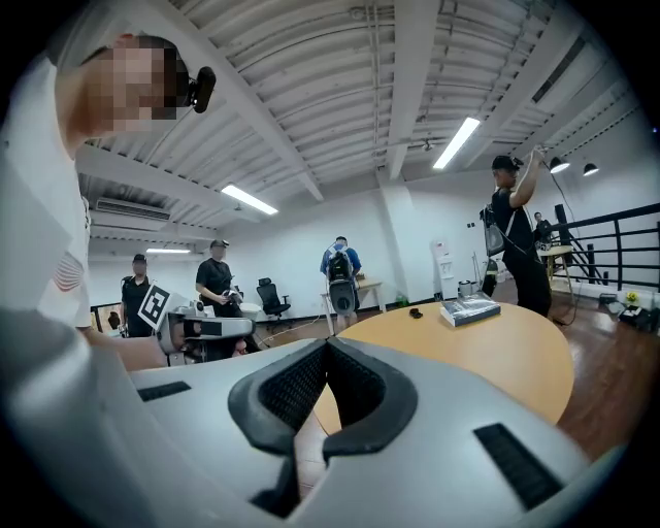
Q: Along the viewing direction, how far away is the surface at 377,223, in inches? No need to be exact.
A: 127 in from the camera.
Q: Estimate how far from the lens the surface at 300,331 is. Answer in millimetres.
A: It's about 2970 mm away.
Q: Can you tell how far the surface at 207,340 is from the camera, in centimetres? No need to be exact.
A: 20 cm from the camera.
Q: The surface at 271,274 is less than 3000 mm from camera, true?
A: no
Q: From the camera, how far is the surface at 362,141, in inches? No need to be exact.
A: The depth is 86 in.
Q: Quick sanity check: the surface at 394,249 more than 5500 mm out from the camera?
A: no
